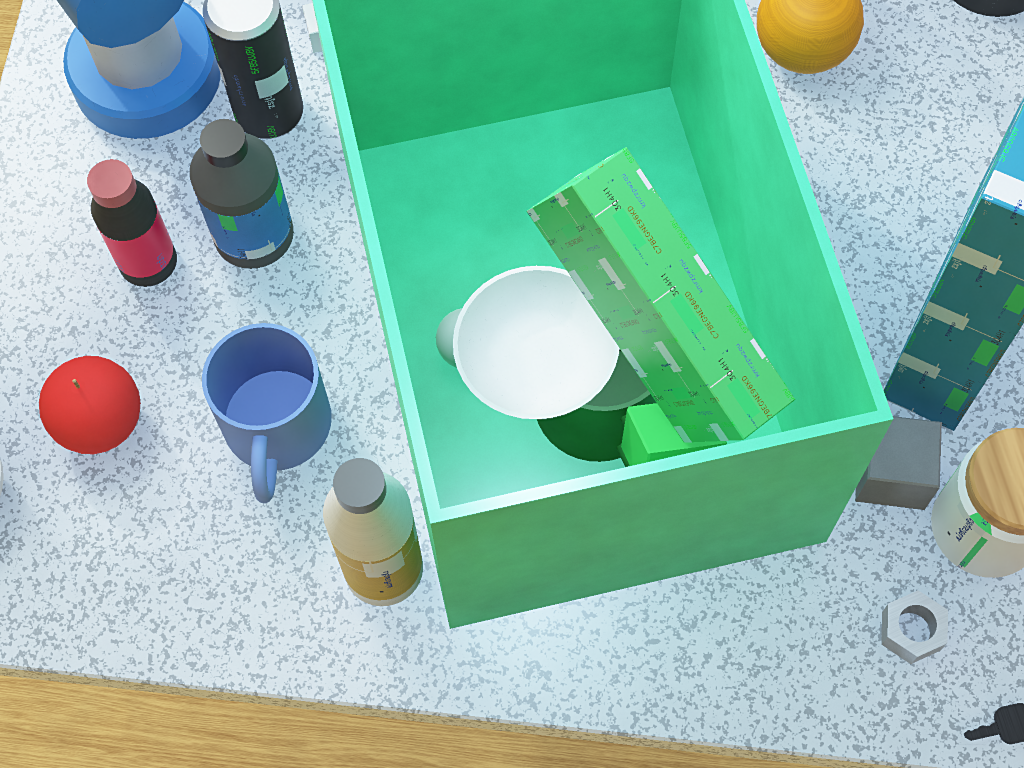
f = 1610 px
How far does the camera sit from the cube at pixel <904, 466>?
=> Around 105.8 centimeters
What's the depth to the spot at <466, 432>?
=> Around 111.9 centimeters
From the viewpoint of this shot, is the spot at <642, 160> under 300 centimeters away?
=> Yep
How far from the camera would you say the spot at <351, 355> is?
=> Around 114.6 centimeters
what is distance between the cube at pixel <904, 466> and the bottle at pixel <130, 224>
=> Around 54.2 centimeters
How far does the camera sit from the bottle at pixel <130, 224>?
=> Around 109.3 centimeters
